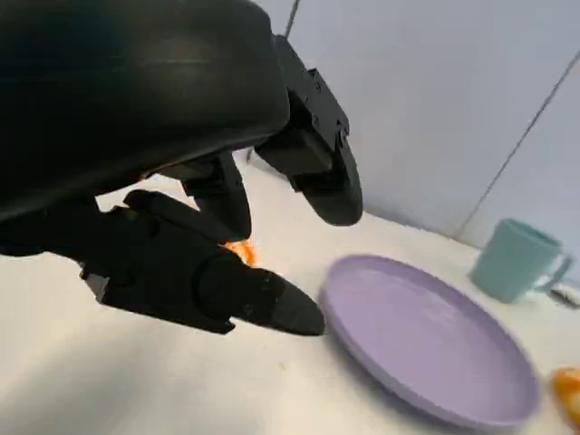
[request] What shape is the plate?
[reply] The plate is round.
[request] Find the depth of the spot at (252, 393).
[reply] approx. 232 mm
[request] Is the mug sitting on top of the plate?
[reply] No, it isn't.
[request] how far between the plate at (426, 336) and the spot at (393, 53)
[reply] approx. 398 mm
[request] Check which of the plate at (426, 336) and the spot at (347, 42) is farther from the camera.
[reply] the spot at (347, 42)
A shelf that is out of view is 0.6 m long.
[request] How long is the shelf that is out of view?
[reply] 0.6 m
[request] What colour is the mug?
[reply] Light teal
